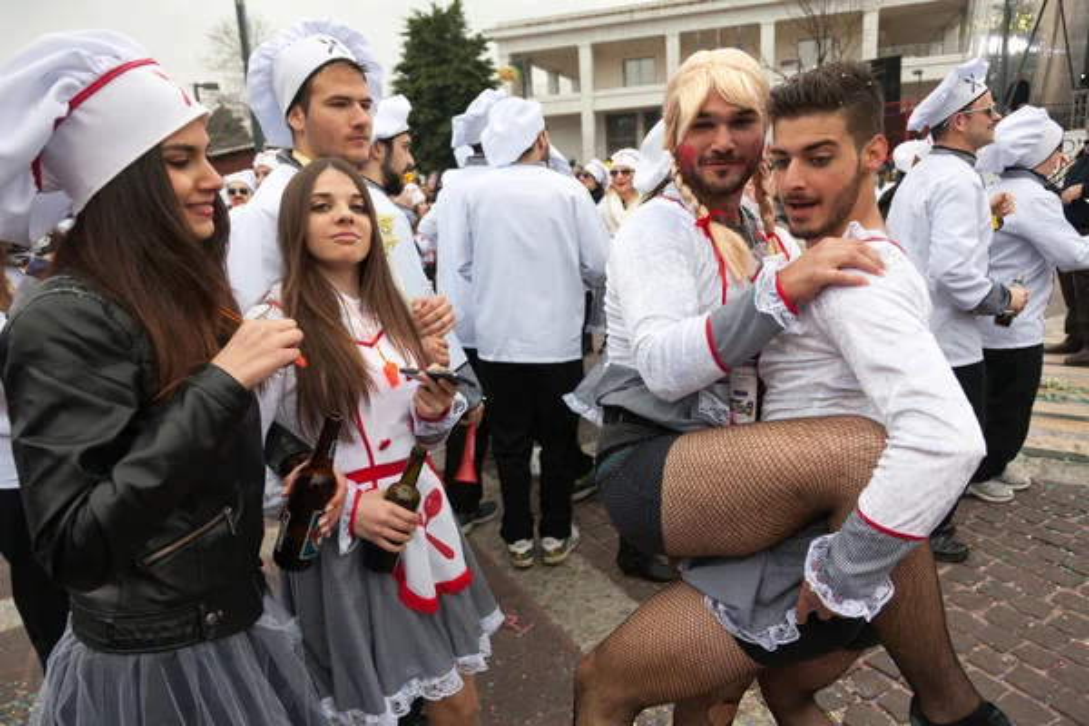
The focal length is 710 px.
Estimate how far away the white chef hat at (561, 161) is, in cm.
577.7
